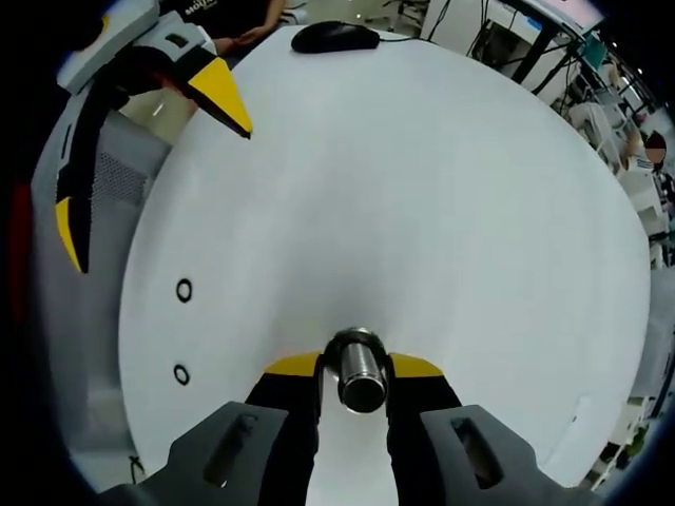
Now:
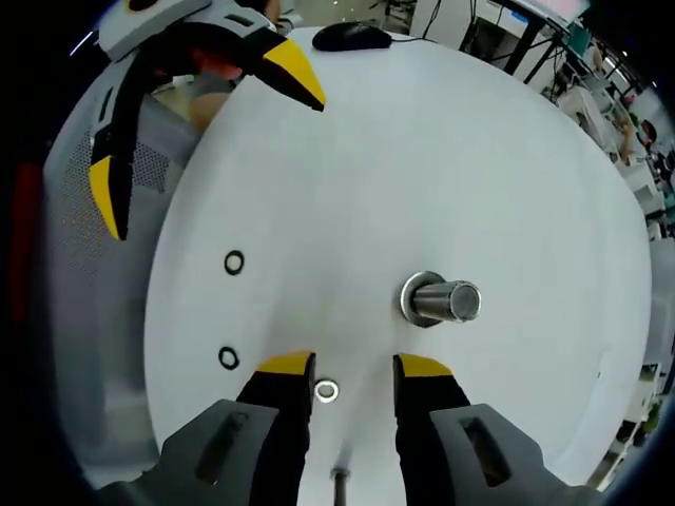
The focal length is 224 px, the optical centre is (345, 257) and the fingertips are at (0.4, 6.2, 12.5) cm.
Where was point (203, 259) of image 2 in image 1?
[159, 285]
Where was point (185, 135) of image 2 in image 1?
[153, 150]
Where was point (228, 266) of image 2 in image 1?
[179, 293]
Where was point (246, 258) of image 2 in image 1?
[194, 287]
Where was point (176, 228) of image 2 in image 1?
[143, 247]
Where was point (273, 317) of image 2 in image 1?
[219, 341]
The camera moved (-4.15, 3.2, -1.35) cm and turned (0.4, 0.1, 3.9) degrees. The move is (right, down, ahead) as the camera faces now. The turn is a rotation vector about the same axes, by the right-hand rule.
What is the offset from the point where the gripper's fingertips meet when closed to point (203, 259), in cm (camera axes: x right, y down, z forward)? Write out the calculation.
Match in image 1: (159, 285)
Lens distortion: too large to triangulate
Estimated depth ≈ 16.0 cm
Right of the camera ≈ -11.9 cm
Down from the camera ≈ 0.2 cm
Offset = (right, down, depth) − fingertips = (-11.9, 0.2, 16.0) − (0.4, 6.2, 12.5) = (-12.3, -6.0, 3.5) cm
Between the fingers? no
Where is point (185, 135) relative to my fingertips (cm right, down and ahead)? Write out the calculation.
Match in image 1: (153, 150)
Lens distortion: too large to triangulate
Estimated depth ≈ 16.8 cm
Right of the camera ≈ -17.3 cm
Down from the camera ≈ -13.2 cm
Offset = (right, down, depth) − fingertips = (-17.3, -13.2, 16.8) − (0.4, 6.2, 12.5) = (-17.7, -19.4, 4.3) cm
Between the fingers? no
